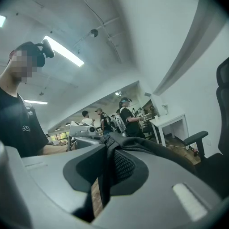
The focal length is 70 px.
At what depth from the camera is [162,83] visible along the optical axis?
4.173ft

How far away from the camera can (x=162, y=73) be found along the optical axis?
99.8cm

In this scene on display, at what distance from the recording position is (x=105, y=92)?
2.72m

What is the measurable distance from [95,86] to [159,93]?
98.91 inches

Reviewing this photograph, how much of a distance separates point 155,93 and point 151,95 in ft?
0.47

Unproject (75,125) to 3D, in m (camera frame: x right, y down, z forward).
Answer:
(-0.128, 0.037, 0.199)

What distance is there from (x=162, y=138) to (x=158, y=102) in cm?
127.9

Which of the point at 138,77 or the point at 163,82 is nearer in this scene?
the point at 163,82

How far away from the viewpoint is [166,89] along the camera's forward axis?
1.39 meters

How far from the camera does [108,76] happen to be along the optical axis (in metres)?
2.62

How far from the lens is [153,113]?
2286 mm

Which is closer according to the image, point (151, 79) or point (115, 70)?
point (151, 79)

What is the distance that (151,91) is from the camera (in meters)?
2.12

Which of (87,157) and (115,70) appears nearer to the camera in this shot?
(87,157)

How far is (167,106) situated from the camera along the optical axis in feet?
5.55

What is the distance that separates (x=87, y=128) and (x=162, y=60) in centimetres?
134.8

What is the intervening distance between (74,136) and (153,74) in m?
1.87

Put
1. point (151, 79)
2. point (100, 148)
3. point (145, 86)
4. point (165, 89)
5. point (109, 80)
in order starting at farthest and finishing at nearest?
point (109, 80)
point (145, 86)
point (151, 79)
point (165, 89)
point (100, 148)

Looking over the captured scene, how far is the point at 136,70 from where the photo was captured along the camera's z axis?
233.9cm

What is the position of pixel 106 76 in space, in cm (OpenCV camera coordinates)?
(-33.5, -161.5, 263.6)

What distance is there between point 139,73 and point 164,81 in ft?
4.66

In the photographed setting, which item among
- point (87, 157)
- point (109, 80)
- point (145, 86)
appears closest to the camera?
point (87, 157)

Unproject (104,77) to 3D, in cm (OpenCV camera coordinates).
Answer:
(-39.5, -158.4, 265.3)
